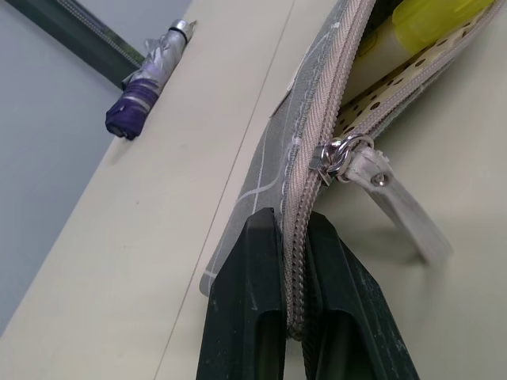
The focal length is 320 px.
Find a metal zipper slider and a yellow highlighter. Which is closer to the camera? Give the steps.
Metal zipper slider: pixel (363, 166), depth ≈ 7.2 cm
Yellow highlighter: pixel (417, 23), depth ≈ 12.6 cm
Depths: 7.2 < 12.6
Closer: metal zipper slider
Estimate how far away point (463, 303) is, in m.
0.11
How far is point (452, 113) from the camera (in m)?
0.15
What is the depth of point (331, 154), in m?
0.07
